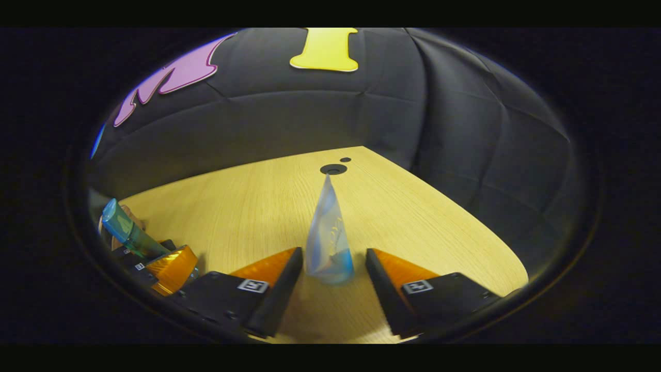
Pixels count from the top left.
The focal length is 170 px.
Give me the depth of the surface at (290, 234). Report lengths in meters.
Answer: 0.194 meters
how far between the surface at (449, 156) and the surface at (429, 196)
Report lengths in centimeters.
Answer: 34.7 centimeters
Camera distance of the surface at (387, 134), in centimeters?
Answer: 46.1 centimeters
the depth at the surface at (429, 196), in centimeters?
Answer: 23.5 centimeters
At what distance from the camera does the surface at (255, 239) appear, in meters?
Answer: 0.187 meters
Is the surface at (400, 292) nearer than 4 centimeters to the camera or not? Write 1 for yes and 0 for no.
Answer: 0
